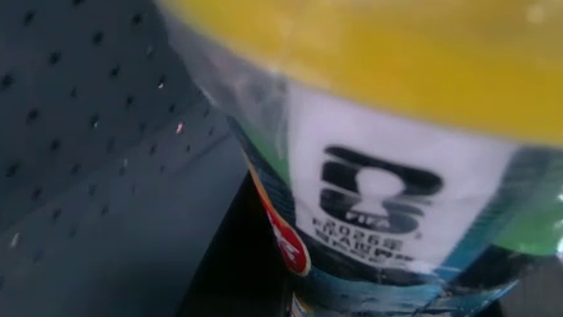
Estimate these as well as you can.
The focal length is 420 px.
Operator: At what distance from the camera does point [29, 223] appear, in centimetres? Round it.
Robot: 28 cm.
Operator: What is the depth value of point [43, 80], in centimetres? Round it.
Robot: 23 cm.
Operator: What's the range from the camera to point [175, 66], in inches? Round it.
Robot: 11 in.
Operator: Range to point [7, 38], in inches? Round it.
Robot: 8 in.
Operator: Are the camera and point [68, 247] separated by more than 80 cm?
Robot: No.
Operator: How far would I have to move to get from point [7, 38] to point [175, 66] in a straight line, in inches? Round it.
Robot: 4 in.
